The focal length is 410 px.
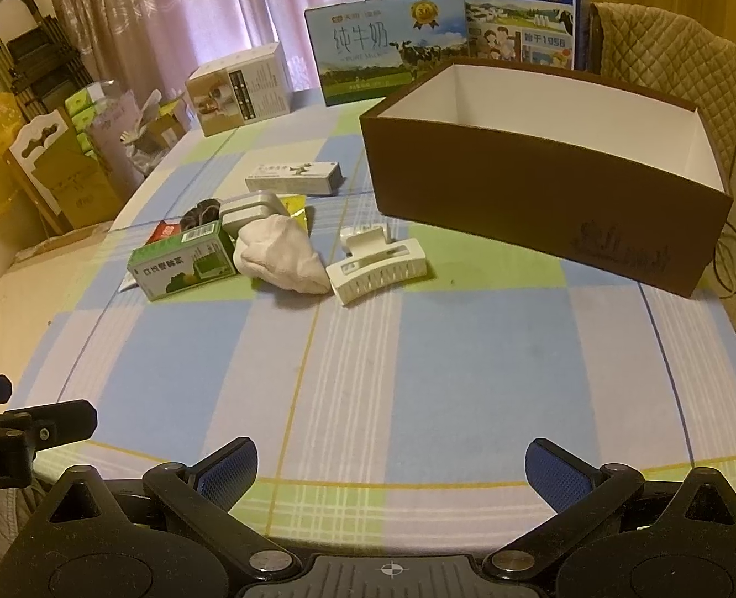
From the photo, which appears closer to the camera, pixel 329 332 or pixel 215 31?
pixel 329 332

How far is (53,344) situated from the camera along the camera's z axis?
42.3cm

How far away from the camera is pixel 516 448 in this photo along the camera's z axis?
25.1 centimetres

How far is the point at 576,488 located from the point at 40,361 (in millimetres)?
574

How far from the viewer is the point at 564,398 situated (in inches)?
10.54

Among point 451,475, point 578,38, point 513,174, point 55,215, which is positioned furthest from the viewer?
point 55,215

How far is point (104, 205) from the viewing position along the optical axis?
1192mm

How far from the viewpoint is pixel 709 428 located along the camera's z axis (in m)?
0.22

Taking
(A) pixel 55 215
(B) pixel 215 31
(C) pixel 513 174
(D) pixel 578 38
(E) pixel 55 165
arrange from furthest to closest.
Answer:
(B) pixel 215 31, (A) pixel 55 215, (E) pixel 55 165, (D) pixel 578 38, (C) pixel 513 174

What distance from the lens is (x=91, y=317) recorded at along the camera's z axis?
0.44 m

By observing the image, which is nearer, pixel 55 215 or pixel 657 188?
pixel 657 188

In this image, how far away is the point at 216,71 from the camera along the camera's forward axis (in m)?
0.66

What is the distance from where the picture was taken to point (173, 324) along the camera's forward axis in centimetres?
39.8

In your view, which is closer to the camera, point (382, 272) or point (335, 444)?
point (335, 444)

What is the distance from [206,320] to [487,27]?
0.69 meters

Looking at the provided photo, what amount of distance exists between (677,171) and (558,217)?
0.28 meters

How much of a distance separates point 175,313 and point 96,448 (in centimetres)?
16.3

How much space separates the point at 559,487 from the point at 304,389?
0.24 metres

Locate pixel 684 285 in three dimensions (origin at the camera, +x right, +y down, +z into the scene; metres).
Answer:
(0.286, -0.021, 0.297)

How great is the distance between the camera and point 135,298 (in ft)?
1.45

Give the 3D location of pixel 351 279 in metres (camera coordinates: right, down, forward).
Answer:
(-0.014, -0.017, 0.352)

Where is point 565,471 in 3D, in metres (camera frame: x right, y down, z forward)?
(0.052, 0.044, 0.093)

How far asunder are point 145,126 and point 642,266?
1.40 m
